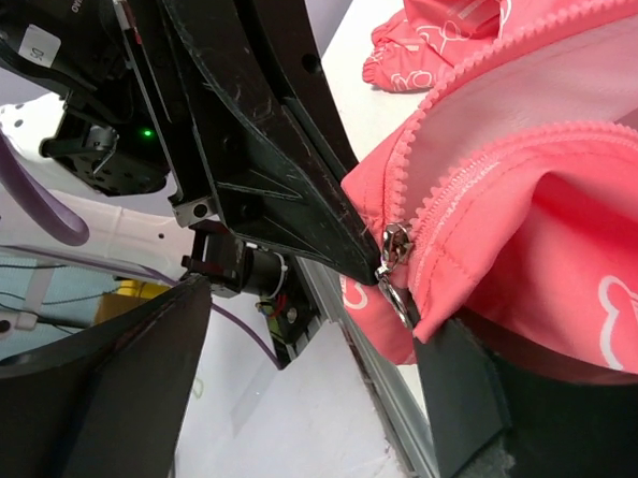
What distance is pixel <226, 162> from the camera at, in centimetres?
Approx. 17.2 cm

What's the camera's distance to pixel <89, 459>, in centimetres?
Approx. 7.5 cm

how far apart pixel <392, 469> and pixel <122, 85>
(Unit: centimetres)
Approx. 35.4 cm

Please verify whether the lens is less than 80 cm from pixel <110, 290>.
No

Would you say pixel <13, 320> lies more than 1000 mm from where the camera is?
No

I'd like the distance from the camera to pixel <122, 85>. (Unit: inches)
Approx. 9.5 in

